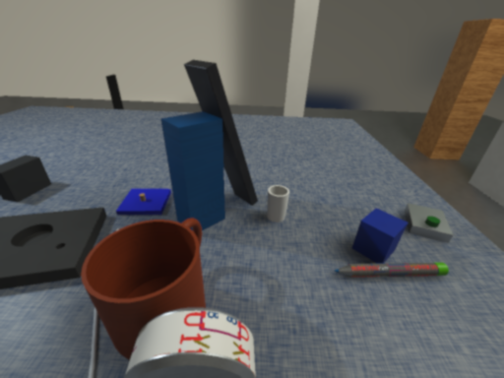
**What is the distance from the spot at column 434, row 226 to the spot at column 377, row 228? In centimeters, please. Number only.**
12.5

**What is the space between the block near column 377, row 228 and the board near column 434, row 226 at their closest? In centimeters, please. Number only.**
5.3

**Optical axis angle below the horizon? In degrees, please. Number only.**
31

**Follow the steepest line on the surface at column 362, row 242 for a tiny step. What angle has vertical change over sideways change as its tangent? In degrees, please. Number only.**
90

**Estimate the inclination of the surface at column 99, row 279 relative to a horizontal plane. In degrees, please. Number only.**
90

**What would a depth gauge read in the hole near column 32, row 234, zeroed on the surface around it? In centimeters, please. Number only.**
1.2

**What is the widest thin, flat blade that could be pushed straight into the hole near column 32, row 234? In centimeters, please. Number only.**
4.3

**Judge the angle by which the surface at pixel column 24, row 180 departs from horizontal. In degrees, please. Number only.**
90

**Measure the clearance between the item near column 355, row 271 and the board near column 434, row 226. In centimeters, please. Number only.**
6.1

